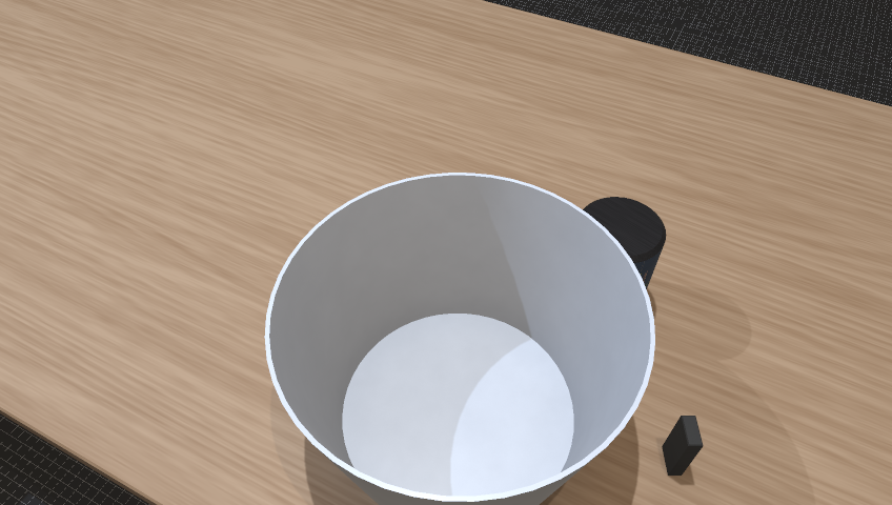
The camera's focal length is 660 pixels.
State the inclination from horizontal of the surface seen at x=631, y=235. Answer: About 0 deg
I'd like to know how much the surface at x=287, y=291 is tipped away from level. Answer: About 80 deg
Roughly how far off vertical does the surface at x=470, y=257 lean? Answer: About 10 deg
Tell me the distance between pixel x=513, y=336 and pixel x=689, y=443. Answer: About 18.2 cm
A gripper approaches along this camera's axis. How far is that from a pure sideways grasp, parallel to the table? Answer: About 51 deg
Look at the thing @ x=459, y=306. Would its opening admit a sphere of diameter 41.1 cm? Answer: Nope
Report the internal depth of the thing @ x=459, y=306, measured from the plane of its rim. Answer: About 15.5 cm
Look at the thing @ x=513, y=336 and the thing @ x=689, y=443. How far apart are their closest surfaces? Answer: About 5.9 cm
